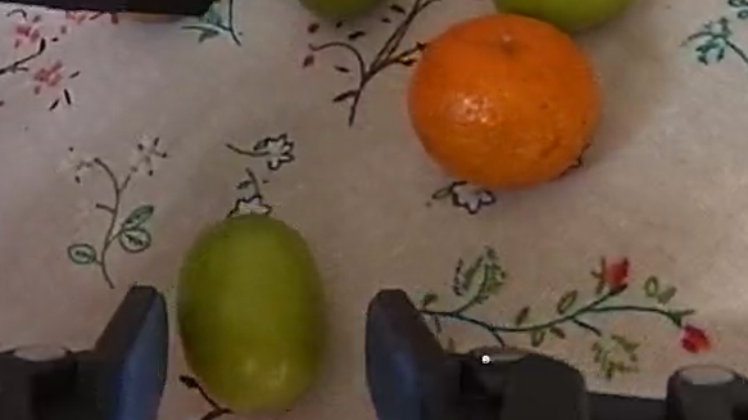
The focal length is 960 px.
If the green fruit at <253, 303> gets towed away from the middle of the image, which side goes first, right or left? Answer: left
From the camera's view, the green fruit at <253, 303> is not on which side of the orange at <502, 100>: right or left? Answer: right
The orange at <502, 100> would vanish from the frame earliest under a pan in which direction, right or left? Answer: left
